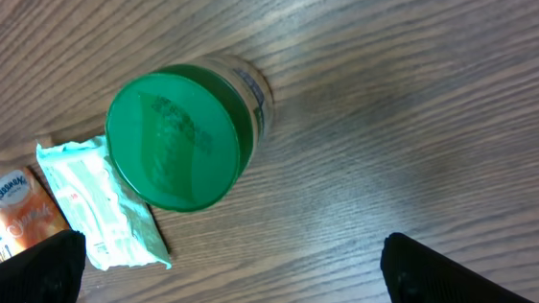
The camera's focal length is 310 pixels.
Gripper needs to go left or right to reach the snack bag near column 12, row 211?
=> Left.
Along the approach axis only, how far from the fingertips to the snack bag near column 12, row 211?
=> Roughly 0.129 m.
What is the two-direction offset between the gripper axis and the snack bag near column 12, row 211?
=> 0.182 m left / 0.091 m down.
